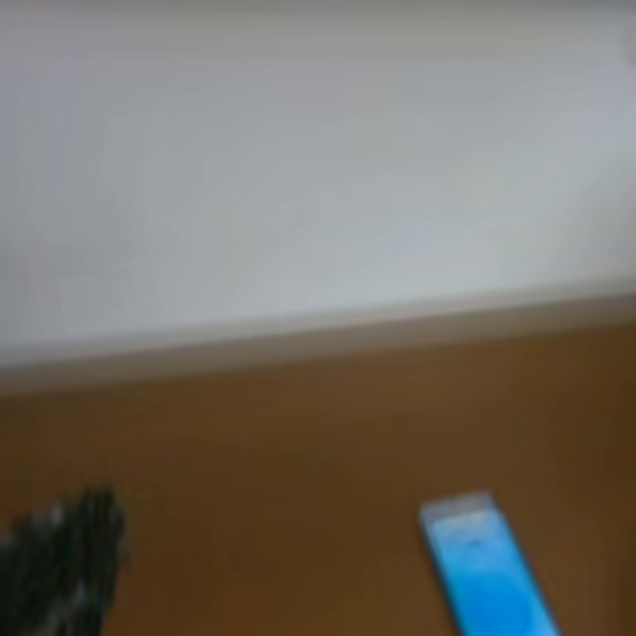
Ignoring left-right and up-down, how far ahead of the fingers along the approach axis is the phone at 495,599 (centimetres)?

Looks like 25.5 centimetres.

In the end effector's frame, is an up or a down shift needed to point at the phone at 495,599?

It's down.

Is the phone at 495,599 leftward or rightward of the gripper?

Confirmed: right.

